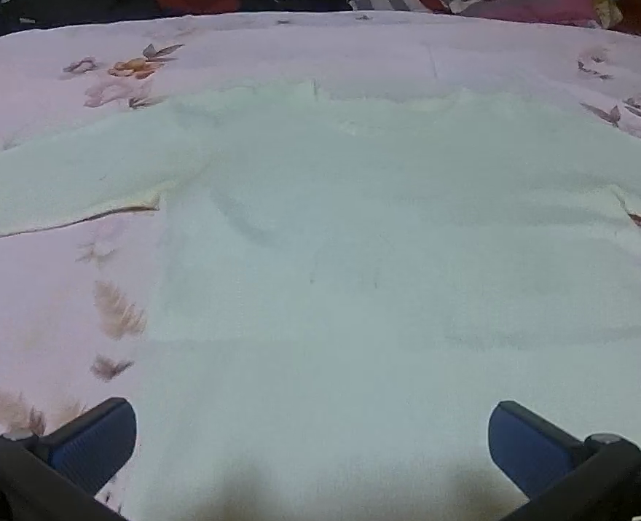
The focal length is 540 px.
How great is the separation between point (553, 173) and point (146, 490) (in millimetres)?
402

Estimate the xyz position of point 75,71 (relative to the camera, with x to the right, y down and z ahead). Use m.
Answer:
(-0.273, -0.213, 0.538)

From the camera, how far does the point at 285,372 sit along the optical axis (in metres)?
0.302

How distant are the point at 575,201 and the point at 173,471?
370mm

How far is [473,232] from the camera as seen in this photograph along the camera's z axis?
390 millimetres

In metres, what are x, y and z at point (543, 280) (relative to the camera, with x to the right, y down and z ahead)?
(0.157, 0.013, 0.360)

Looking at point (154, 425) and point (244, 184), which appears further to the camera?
point (244, 184)

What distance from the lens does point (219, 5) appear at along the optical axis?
4.035 ft

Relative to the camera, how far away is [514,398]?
11.63 inches

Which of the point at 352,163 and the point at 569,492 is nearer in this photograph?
the point at 569,492

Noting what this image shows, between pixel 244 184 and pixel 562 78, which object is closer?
pixel 244 184

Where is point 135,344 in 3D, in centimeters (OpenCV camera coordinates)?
(-11.1, 5.0, 31.0)

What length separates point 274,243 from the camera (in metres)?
0.373

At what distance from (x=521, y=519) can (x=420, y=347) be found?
0.252 m

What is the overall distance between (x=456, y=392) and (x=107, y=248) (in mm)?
253

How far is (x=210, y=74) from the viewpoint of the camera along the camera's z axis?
0.537 metres

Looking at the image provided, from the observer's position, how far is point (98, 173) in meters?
0.424

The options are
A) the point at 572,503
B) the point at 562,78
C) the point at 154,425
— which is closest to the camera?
the point at 572,503

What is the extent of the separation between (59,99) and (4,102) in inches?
2.77

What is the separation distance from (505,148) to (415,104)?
102 mm

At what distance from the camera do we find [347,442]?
0.274m

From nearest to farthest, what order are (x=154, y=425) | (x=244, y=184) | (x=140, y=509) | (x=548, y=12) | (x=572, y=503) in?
(x=572, y=503) < (x=140, y=509) < (x=154, y=425) < (x=244, y=184) < (x=548, y=12)

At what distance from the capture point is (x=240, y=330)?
0.321 meters
